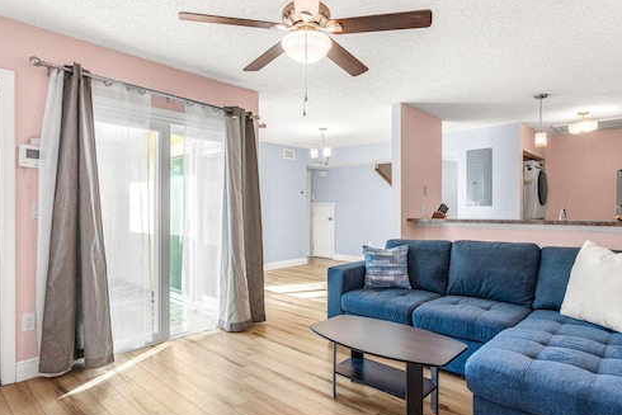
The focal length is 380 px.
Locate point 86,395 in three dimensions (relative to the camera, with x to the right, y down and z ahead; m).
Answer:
(-1.44, 1.21, 2.48)

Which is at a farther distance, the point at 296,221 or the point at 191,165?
the point at 296,221

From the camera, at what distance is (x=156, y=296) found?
343 centimetres

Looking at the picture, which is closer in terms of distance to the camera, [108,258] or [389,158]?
[108,258]

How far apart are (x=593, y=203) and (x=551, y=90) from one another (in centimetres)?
321

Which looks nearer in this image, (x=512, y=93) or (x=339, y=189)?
(x=512, y=93)

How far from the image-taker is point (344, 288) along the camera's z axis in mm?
3401

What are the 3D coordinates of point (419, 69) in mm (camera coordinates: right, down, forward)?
(1019, -1298, 3548)

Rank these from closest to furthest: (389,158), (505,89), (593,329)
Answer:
(593,329) < (505,89) < (389,158)

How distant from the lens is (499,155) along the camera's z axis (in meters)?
5.90

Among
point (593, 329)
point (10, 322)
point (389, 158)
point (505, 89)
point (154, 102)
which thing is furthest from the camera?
point (389, 158)

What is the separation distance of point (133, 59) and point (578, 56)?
3.80m

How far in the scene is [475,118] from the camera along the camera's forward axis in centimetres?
545

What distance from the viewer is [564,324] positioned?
2.37 m

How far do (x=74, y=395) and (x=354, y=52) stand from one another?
10.5ft

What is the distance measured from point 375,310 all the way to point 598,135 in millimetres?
5579

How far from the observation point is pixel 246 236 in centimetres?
395

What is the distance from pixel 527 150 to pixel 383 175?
2583mm

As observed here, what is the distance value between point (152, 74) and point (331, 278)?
96.1 inches

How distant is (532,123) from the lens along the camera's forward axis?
574 cm

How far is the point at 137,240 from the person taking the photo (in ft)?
10.5

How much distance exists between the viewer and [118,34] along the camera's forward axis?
9.52 feet

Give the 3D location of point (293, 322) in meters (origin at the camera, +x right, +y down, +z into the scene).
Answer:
(-0.18, 1.20, 3.98)
